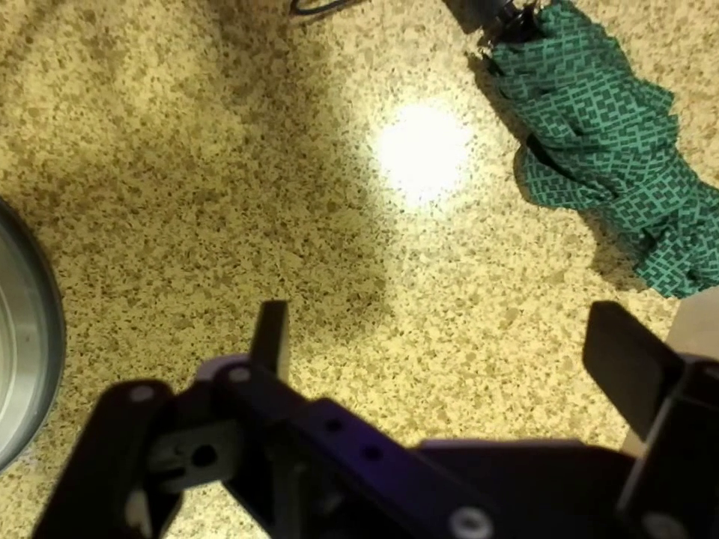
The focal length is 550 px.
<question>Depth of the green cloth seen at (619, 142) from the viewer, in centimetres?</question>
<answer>Approximately 32.5 cm.</answer>
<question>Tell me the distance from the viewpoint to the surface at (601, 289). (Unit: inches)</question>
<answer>Around 15.8 in.</answer>
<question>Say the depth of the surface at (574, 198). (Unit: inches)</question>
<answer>It's roughly 13.9 in from the lens.</answer>
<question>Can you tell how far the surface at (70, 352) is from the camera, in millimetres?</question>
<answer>Looks like 376 mm.</answer>
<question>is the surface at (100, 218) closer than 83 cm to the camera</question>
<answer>yes</answer>
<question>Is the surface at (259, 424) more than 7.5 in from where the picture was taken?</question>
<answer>no</answer>
